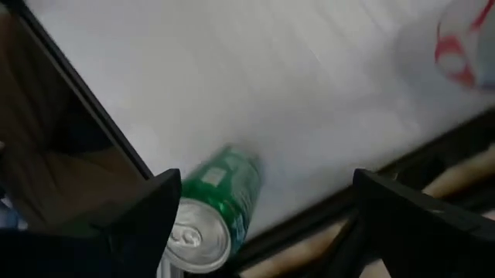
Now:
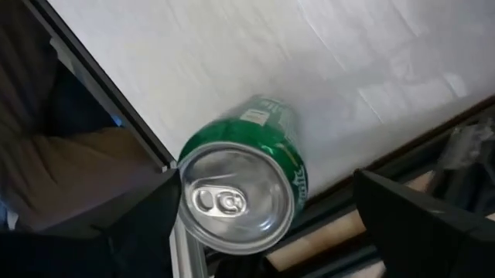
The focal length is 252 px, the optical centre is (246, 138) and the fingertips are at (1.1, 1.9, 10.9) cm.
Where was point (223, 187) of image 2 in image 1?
[187, 227]
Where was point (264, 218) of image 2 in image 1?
[212, 249]
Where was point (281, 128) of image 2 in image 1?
[230, 186]
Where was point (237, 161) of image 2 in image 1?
[196, 212]
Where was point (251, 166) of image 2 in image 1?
[205, 215]
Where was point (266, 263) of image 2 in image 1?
out of view
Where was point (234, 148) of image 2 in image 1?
[195, 203]
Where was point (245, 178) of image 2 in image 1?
[201, 223]
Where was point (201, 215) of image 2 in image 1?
[172, 244]
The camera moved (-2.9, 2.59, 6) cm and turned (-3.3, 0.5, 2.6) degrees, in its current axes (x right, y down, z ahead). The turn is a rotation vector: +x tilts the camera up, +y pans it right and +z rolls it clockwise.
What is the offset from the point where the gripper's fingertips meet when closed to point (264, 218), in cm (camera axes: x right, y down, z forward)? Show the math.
In image 1: (212, 249)
Lens distortion: small
Without the rotation = (212, 249) rotated by (3.3, -0.5, -2.6) degrees = (215, 234)
Shift in x = 215 − 264 = -49 px
Pixels from centre = 215 − 246 = -31 px
Depth = (focal length × move right − pixels from centre × move ahead) ÷ shift = (252 × (-2.9) − (-31) × 6) ÷ (-49) = (-730.8 − (-186)) ÷ (-49) = -544.8 ÷ (-49) = 11.1 cm
Right of the camera = (x − centre x) × depth ÷ focal length = (264 − 246) × 11.1 ÷ 252 = 0.8 cm
Down from the camera = (y − centre y) × depth ÷ focal length = (218 − 138) × 11.1 ÷ 252 = 3.5 cm
Offset = (right, down, depth) − fingertips = (0.8, 3.5, 11.1) − (1.1, 1.9, 10.9) = (-0.3, 1.6, 0.2) cm
If I closed now, would that point be between the fingertips? maybe
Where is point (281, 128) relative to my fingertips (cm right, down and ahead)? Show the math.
In image 1: (230, 186)
Lens distortion: small
Without the rotation = (230, 186) rotated by (3.3, -0.5, -2.6) degrees = (230, 172)
Shift in x = 230 − 281 = -51 px
Pixels from centre = 230 − 246 = -16 px
Depth = (focal length × move right − pixels from centre × move ahead) ÷ shift = (252 × (-2.9) − (-16) × 6) ÷ (-51) = (-730.8 − (-96)) ÷ (-51) = -634.8 ÷ (-51) = 12.4 cm
Right of the camera = (x − centre x) × depth ÷ focal length = (281 − 246) × 12.4 ÷ 252 = 1.7 cm
Down from the camera = (y − centre y) × depth ÷ focal length = (128 − 138) × 12.4 ÷ 252 = -0.5 cm
Offset = (right, down, depth) − fingertips = (1.7, -0.5, 12.4) − (1.1, 1.9, 10.9) = (0.6, -2.4, 1.5) cm
If I closed now, would that point be between the fingertips? no
